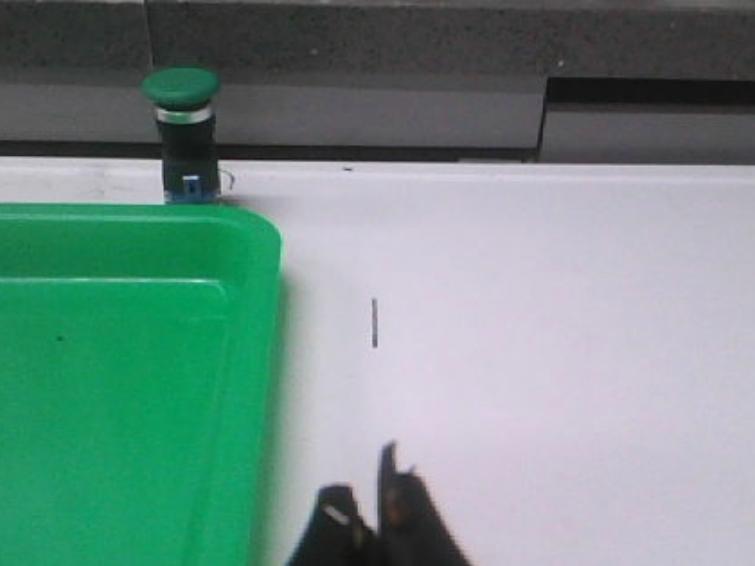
Q: With x right, y down, z forward as the camera axes, give the position of the green button relative to the gripper's fingertips in meters.
A: (-0.093, -0.140, 0.316)
